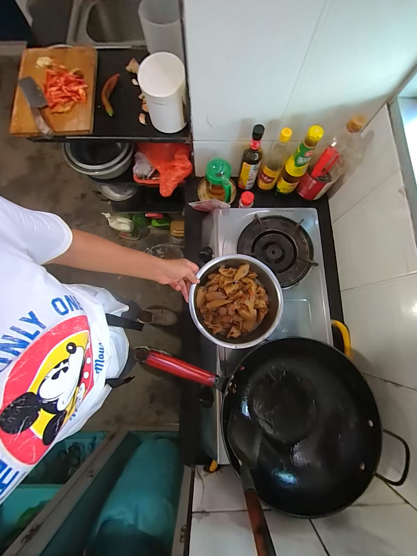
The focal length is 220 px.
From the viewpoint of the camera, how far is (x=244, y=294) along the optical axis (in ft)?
1.81

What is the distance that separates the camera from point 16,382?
0.691 feet

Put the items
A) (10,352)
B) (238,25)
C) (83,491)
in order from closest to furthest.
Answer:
(10,352) → (238,25) → (83,491)

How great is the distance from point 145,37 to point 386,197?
895 millimetres

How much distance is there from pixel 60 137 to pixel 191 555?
3.439 ft

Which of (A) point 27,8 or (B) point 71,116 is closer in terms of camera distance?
(B) point 71,116

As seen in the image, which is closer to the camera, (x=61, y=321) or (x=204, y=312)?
(x=61, y=321)

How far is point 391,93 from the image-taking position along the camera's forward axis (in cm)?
52.2

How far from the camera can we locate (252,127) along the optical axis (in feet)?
1.99

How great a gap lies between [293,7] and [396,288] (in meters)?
0.79

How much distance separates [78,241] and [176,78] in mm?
478

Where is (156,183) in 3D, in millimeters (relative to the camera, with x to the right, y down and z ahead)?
(-204, -370, 849)

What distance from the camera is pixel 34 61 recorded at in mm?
658

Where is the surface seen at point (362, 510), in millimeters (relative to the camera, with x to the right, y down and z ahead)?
(334, 504, 469)

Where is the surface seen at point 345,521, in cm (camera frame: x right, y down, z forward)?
(28.3, 50.3, 44.6)

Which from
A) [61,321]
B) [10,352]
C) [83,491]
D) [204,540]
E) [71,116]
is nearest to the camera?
[10,352]

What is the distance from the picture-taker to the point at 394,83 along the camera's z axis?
502mm

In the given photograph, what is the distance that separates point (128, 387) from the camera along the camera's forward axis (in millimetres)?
1226

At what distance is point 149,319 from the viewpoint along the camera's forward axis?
4.109ft

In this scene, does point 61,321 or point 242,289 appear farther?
point 242,289

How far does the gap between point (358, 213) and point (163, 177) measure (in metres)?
0.67

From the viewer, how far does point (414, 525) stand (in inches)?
16.97

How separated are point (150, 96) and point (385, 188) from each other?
66.8 cm
